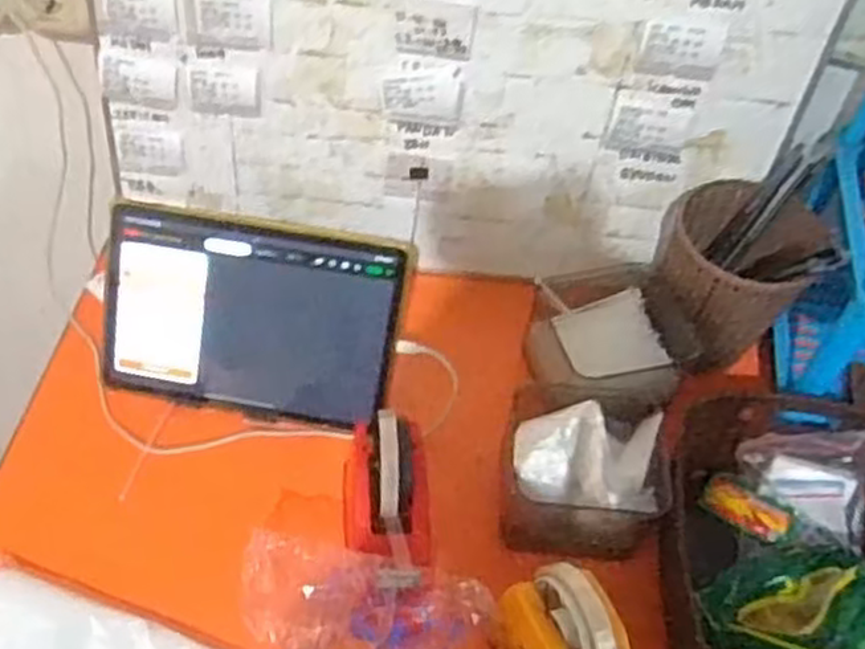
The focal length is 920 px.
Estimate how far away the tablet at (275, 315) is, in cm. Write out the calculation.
Opposite edges: (102, 297), (397, 345)
Physical size ~ 25.5 cm
Apparent size = sqrt((397 - 102)**2 + (345 - 297)**2) = 299 px
Distance = focal length * physical size / apparent size = 920 * 25.5 / 299 = 78.5 cm
